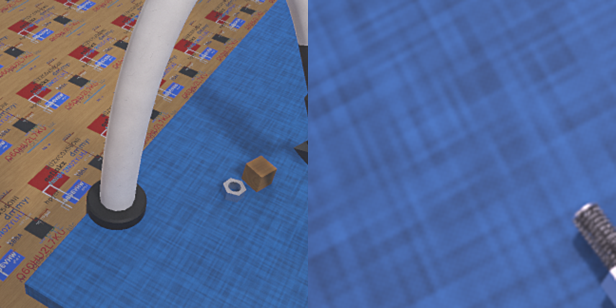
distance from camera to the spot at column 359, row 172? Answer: 0.335 m
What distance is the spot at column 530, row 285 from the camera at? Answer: 0.301 m
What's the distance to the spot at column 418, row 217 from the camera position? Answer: 0.322 m
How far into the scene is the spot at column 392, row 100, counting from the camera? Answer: 0.342 m
